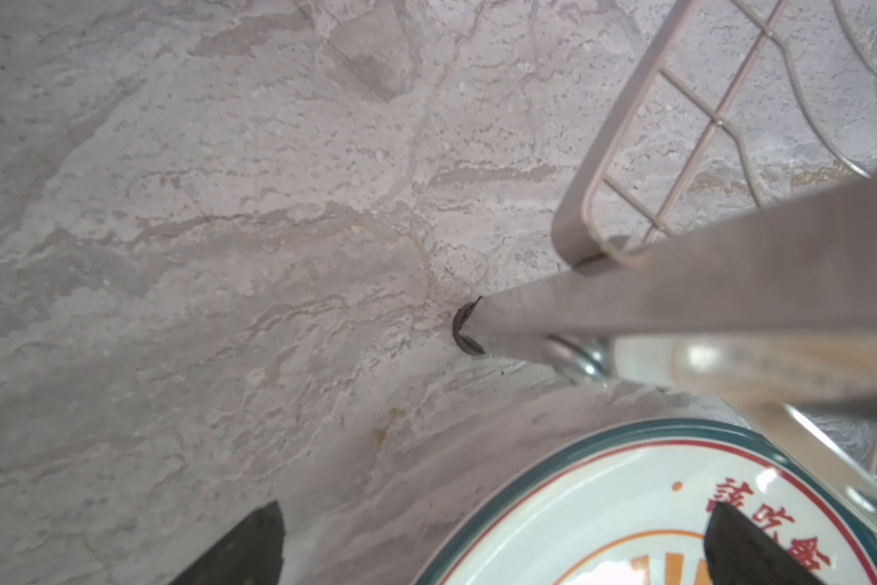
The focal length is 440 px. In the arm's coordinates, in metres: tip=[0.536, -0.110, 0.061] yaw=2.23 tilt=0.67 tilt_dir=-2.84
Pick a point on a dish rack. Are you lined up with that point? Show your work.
Dish rack: at (872, 30)
Where the gripper would land if lowered vertically: (457, 472)
Offset right in the picture ≈ 0.208 m
Offset up in the picture ≈ 0.182 m
Picture right, in the arm's axes = (cos(yaw), sin(yaw)) = (cos(2.23), sin(2.23)) = (-0.612, 0.790)
Picture up, in the arm's axes = (-sin(yaw), cos(yaw)) = (-0.790, -0.612)
Move = offset right × picture right + offset up × picture up = 0.208 × (-0.612, 0.790) + 0.182 × (-0.790, -0.612) = (-0.271, 0.053) m
Goal = tip + move = (0.536, -0.110) + (-0.271, 0.053) = (0.265, -0.057) m
Distance to move = √((-0.271)² + 0.053²) = 0.276 m
Lined up (within 0.02 m)? 0.276 ≥ 0.02, so no
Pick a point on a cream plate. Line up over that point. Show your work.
Cream plate: at (565, 584)
Where the gripper would land if lowered vertically: (457, 472)
Offset right in the picture ≈ 0.034 m
Offset up in the picture ≈ -0.033 m
Picture right, in the arm's axes = (cos(yaw), sin(yaw)) = (cos(2.23), sin(2.23)) = (-0.612, 0.790)
Picture up, in the arm's axes = (-sin(yaw), cos(yaw)) = (-0.790, -0.612)
Move = offset right × picture right + offset up × picture up = 0.034 × (-0.612, 0.790) + (-0.033) × (-0.790, -0.612) = (0.005, 0.047) m
Goal = tip + move = (0.536, -0.110) + (0.005, 0.047) = (0.541, -0.063) m
Distance to move = √(0.005² + 0.047²) = 0.047 m
Lined up before moving (within 0.02 m)? 0.047 ≥ 0.02, so no
